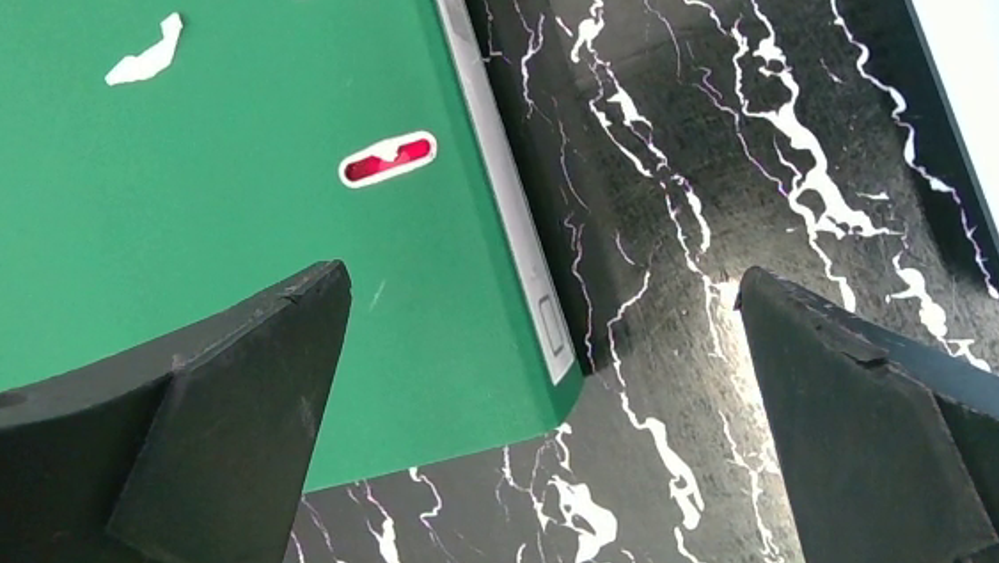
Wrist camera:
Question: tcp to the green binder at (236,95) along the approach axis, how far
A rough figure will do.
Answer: 13 centimeters.

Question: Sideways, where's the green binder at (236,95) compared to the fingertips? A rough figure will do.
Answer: 13 centimeters left.

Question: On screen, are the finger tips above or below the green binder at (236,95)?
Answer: Below.

